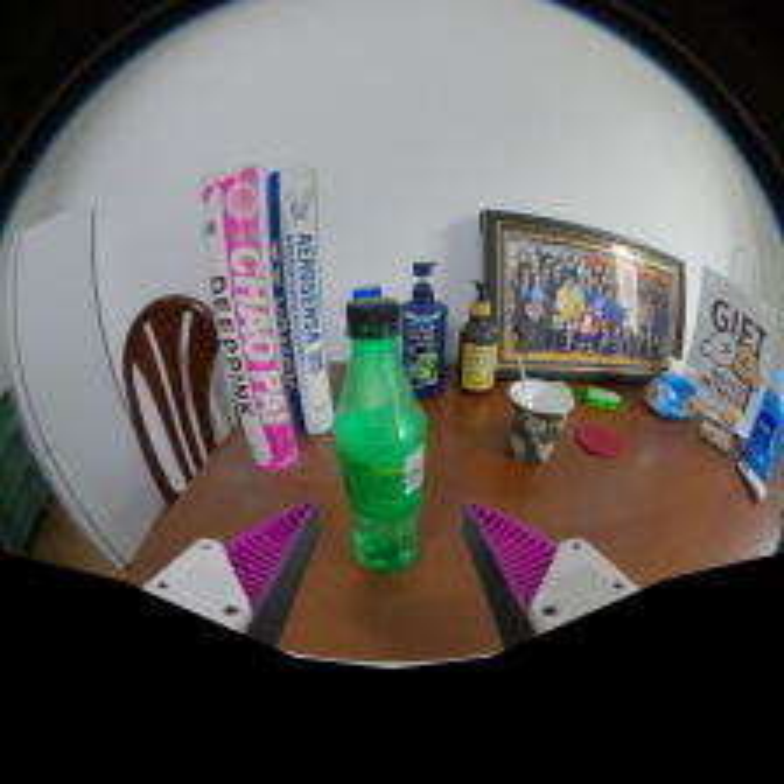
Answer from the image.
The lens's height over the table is 0.282 m.
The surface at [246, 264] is 0.274 m above the table.
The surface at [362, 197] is 0.385 m above the table.
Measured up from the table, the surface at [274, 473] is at 0.000 m.
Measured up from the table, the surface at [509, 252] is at 0.266 m.
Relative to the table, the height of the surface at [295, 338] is 0.162 m.
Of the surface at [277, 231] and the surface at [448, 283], the surface at [448, 283] is lower.
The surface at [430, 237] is 0.289 m above the table.
